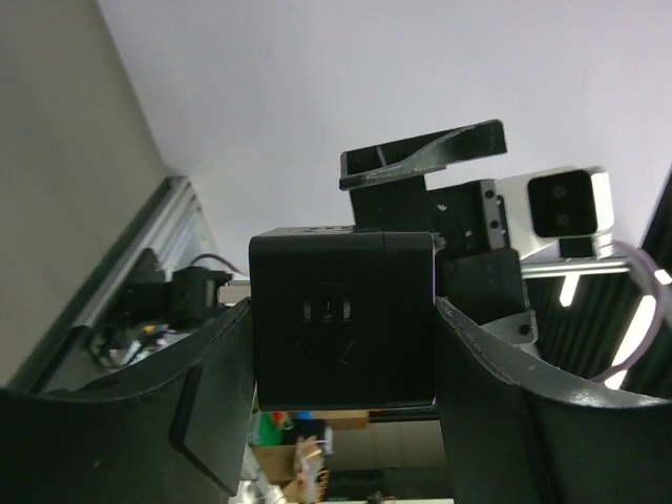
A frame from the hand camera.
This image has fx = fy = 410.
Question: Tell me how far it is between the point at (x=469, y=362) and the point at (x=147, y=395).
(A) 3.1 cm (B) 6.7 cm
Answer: B

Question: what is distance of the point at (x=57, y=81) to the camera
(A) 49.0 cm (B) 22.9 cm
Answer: A

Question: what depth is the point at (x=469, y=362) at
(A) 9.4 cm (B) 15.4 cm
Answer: A

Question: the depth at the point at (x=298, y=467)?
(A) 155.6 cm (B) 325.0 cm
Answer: B

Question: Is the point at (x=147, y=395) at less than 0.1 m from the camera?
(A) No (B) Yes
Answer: B

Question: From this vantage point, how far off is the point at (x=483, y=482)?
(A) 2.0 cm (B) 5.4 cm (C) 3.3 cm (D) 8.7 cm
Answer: D

